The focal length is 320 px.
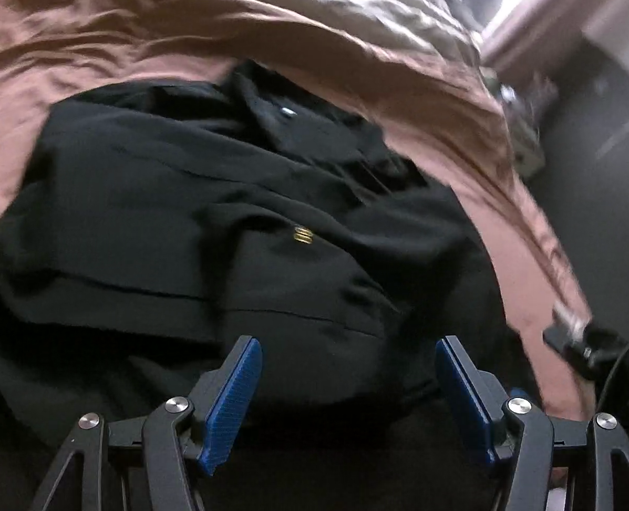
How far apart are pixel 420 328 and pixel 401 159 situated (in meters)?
0.256

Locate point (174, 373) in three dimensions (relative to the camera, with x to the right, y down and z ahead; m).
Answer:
(-0.092, 0.076, 0.187)

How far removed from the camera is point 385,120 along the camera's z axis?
0.527 meters

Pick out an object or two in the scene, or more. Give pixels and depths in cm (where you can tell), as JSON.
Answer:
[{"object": "black garment", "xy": [217, 227], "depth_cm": 25.3}, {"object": "brown bedsheet", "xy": [54, 32]}]

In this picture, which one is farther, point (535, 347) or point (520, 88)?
point (520, 88)

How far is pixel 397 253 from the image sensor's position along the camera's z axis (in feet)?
0.974

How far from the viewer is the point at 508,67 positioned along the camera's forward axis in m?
1.135

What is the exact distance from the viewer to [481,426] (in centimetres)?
6.8

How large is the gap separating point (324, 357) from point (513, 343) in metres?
0.275

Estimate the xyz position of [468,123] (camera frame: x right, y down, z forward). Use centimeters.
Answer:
(32.3, -28.4, 59.2)

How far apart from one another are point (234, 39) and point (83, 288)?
1.459 ft

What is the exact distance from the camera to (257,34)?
433mm

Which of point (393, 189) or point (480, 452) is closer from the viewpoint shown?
point (480, 452)

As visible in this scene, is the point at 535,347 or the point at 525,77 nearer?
the point at 535,347

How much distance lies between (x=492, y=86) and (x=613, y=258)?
99.1cm

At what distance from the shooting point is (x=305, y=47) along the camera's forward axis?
1.535ft

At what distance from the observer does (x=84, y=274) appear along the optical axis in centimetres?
17.6

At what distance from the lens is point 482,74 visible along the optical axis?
80.0 cm
